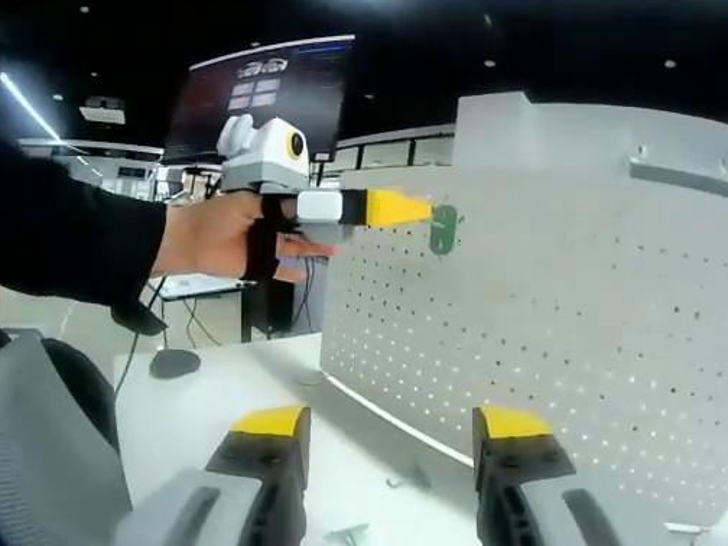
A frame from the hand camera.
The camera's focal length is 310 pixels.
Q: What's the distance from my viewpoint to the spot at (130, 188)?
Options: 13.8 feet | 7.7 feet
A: 13.8 feet
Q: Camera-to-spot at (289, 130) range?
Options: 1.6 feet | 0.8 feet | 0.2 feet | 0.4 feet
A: 0.8 feet
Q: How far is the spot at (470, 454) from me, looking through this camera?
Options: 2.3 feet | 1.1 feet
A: 1.1 feet
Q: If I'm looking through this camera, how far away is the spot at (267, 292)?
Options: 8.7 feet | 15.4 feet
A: 8.7 feet
